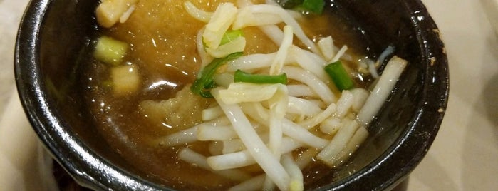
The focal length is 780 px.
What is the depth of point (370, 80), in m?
0.31
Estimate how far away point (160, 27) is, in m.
0.31
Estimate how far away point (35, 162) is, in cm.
29.5
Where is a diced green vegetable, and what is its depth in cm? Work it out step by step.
Pixel: (259, 78)
Opposite edges: (234, 76), (286, 80)
Apparent span = √((286 − 234)² + (80 − 76)²) = 52 px
Physical span ≈ 1.8 cm
Depth = focal length × physical span ÷ apparent span = 780 × 1.8 ÷ 52 = 27.0 cm
